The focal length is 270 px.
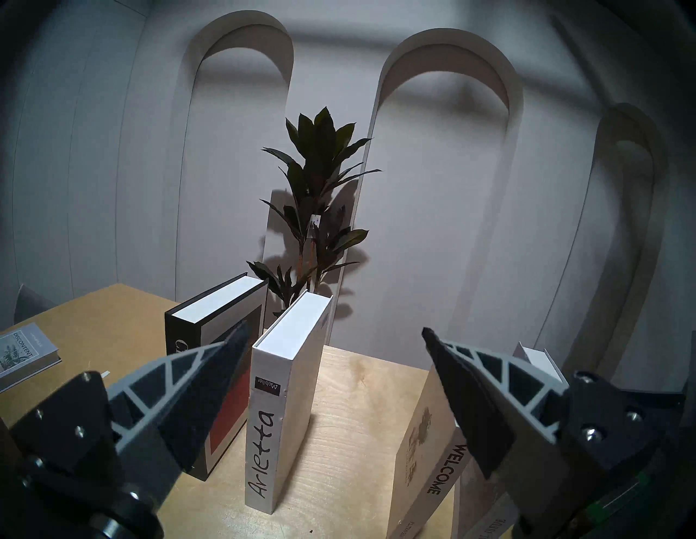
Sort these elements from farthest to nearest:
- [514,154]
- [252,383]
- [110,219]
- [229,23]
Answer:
[110,219], [229,23], [514,154], [252,383]

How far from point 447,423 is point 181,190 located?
2.147 m

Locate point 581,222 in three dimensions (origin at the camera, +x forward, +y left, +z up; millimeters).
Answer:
(1471, -1561, 293)

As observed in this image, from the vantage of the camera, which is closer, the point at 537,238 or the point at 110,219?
the point at 537,238

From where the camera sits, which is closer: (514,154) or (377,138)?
(514,154)

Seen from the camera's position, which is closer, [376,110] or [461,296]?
[376,110]

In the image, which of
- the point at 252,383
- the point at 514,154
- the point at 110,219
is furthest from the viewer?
the point at 110,219

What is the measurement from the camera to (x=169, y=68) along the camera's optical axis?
142.9 centimetres

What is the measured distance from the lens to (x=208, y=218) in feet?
6.009

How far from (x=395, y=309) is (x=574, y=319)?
4.169ft

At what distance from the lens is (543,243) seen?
136.9 cm

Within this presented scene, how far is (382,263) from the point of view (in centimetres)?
174.0

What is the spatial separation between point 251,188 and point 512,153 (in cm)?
159.2

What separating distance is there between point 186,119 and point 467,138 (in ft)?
6.115

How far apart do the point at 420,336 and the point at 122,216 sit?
2.306m

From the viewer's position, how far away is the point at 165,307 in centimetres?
74.9

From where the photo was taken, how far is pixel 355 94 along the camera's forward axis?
4.429 ft

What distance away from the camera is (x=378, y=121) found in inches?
60.80

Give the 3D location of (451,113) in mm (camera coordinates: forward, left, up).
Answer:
(1464, -662, 916)

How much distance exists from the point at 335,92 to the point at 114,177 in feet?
5.365

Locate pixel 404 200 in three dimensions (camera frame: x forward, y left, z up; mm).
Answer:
(1627, -399, 420)

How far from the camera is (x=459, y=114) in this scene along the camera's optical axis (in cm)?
145.8

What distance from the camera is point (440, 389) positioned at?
30.4cm
